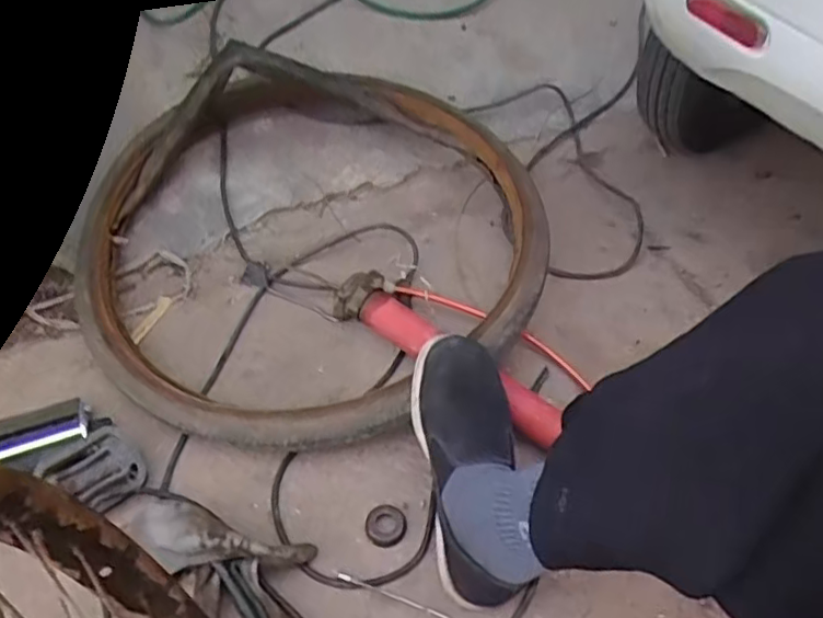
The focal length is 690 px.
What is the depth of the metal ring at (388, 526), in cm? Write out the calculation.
Edges: (385, 504), (385, 547)
Real span: about 4.4 cm
Span in pixels = 547 - 504 = 43 px
Depth = focal length * real span / span in pixels = 690 * 4.4 / 43 = 70.6 cm
